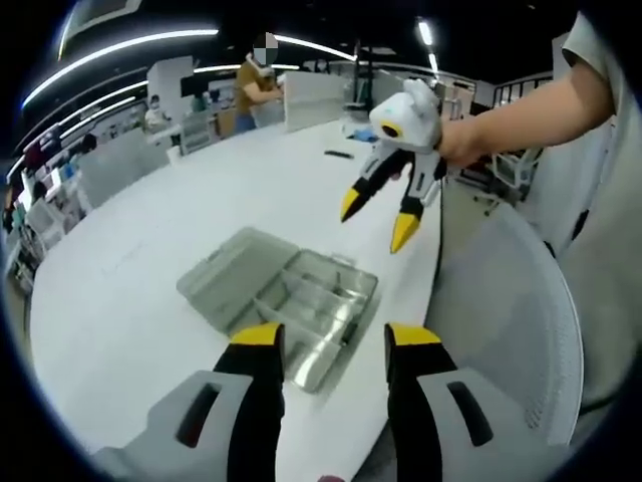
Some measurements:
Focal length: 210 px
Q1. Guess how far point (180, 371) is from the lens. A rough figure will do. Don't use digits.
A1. one hundred seventy-seven millimetres

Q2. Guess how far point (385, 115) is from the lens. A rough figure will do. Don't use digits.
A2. two hundred six millimetres

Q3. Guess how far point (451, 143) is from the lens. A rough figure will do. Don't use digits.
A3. two hundred twenty-two millimetres

